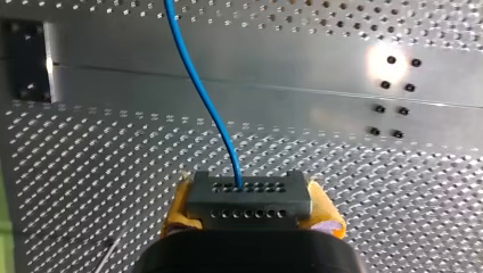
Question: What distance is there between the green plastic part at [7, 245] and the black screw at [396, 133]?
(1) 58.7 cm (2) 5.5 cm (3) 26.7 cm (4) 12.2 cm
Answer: 1

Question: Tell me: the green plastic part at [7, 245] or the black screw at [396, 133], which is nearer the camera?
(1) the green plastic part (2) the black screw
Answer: 2

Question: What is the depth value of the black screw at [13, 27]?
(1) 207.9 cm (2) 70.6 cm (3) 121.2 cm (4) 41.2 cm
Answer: 4

